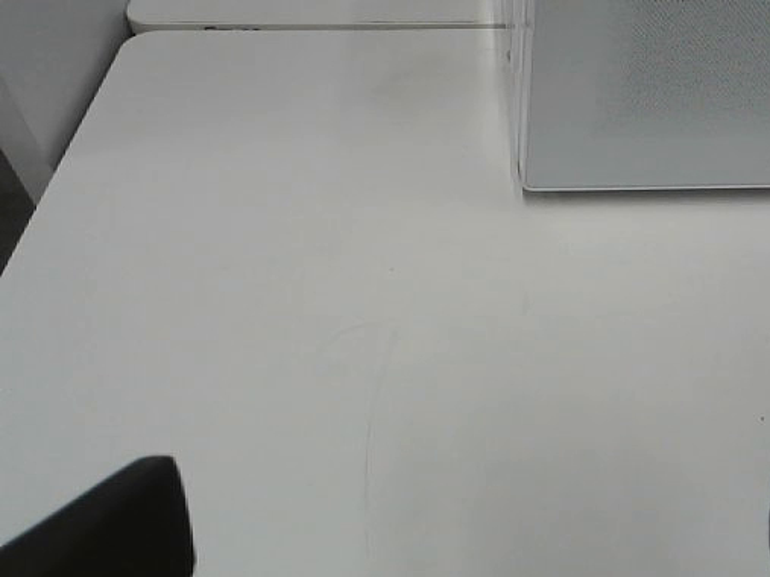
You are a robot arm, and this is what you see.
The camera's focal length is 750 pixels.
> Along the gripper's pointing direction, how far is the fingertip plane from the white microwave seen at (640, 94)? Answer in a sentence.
Along where the gripper points, the separation between its tips and the white microwave seen at (640, 94) is 15.6 in.
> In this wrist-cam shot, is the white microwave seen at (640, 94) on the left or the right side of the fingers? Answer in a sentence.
To line up with the white microwave seen at (640, 94), the gripper must shift right.
